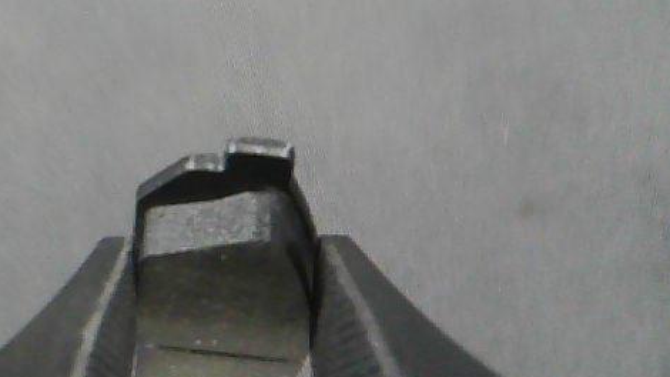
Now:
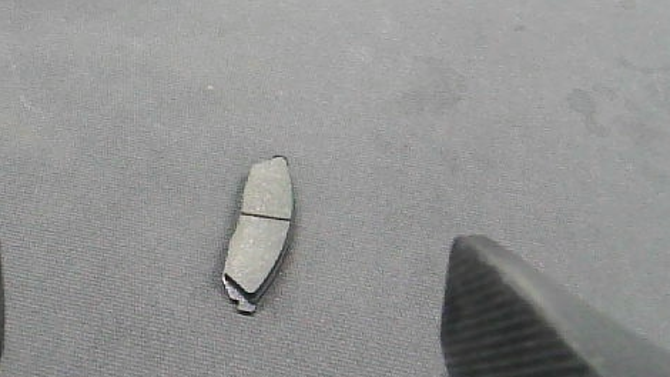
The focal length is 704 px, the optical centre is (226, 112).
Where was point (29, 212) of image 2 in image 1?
[3, 118]
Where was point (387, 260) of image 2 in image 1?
[430, 86]
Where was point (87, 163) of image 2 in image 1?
[58, 49]
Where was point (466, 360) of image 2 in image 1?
on the gripper
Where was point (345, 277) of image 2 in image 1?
[384, 117]
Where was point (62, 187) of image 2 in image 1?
[35, 83]
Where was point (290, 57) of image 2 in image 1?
out of view
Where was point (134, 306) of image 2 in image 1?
hidden
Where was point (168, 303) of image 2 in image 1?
hidden
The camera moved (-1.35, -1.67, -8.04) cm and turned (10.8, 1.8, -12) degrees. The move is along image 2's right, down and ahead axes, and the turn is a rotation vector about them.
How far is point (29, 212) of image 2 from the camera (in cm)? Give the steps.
Match in image 1: (3, 118)
Lens distortion: small
Without the rotation = (3, 118) rotated by (-10.8, -1.8, 12) degrees = (-35, 202)
Disparity in x = -35 - 29 = -64 px
Pixels from centre = -35 - 226 = -261 px
Depth = (focal length × move right - pixels from centre × move ahead) / disparity = (704 × (-1.35) - (-261) × (-8.04)) / (-64) = (-950.4 - 2098.44) / (-64) = -3048.84 / (-64) = 47.6 cm
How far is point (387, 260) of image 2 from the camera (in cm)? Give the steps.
Match in image 1: (430, 86)
Lens distortion: small
Without the rotation = (430, 86) rotated by (-10.8, -1.8, 12) degrees = (396, 260)
Disparity in x = 396 - 387 = 9 px, too small to triangulate
Depth by eye ≈ 44.7 cm
